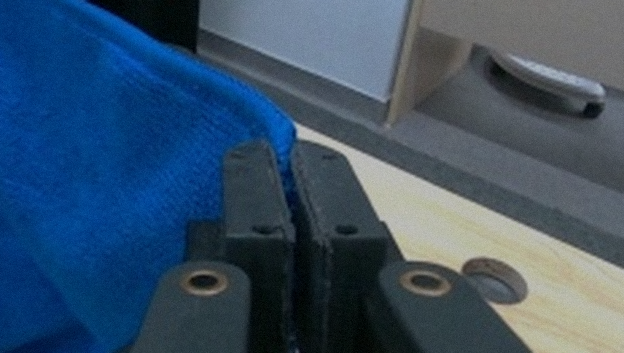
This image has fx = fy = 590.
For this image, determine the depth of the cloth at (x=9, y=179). 0.166 metres
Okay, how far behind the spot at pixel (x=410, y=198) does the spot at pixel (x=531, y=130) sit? 1.320 metres
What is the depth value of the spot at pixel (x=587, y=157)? 1.793 metres
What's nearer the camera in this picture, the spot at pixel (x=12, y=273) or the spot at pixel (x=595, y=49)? the spot at pixel (x=12, y=273)
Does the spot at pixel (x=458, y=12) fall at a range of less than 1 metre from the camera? no
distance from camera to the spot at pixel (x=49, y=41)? 0.158 metres
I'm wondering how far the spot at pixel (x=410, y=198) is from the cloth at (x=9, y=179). 0.430 metres
